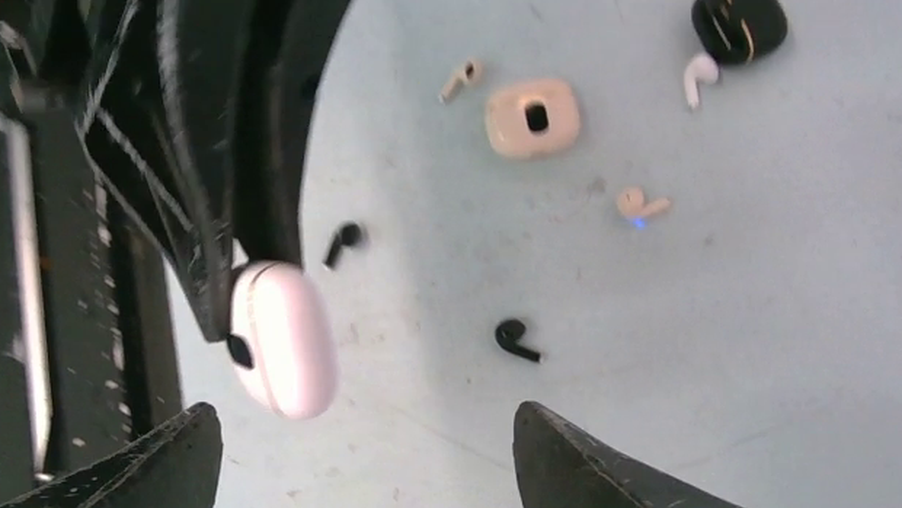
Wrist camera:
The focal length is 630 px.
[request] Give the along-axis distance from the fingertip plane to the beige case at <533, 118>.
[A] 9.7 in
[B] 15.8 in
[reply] [A] 9.7 in
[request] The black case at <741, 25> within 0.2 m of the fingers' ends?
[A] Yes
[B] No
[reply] [B] No
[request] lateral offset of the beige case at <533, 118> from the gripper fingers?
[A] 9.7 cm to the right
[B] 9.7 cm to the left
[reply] [A] 9.7 cm to the right
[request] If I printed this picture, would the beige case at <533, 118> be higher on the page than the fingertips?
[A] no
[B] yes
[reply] [B] yes
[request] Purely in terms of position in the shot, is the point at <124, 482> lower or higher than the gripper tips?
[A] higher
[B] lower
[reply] [B] lower
